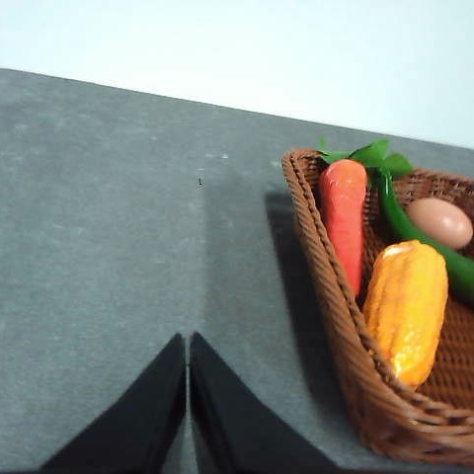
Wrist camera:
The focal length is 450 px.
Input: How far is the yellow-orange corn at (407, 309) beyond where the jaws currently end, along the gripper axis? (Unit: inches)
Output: The yellow-orange corn at (407, 309) is 4.8 inches ahead.
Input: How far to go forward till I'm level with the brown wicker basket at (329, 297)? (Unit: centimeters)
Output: Something like 11.5 centimeters.
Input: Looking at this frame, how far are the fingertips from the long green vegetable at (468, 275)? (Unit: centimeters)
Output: That's about 29.8 centimeters.
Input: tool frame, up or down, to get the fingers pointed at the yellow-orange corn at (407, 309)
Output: The gripper should go down.
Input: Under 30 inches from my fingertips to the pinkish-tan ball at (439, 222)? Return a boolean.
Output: True
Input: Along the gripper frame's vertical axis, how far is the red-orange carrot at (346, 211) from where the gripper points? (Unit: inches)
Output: It's 1.4 inches down in the gripper's frame.
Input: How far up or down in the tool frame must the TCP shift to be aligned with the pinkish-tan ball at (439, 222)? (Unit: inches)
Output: The gripper should go 2.1 inches down.
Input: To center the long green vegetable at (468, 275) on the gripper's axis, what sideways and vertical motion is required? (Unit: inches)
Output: Go 8.2 inches right and 2.9 inches down.
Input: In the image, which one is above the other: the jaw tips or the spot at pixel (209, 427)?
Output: The jaw tips appear above the spot at pixel (209, 427) in the image.
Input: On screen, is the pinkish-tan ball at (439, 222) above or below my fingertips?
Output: In the 2D image, the pinkish-tan ball at (439, 222) is above the fingertips.
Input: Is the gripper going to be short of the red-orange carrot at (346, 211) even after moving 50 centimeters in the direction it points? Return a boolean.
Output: False
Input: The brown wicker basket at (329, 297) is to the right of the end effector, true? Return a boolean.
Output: True
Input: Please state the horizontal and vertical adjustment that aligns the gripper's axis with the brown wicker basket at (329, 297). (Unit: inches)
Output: Shift 3.0 inches right and 1.8 inches down.
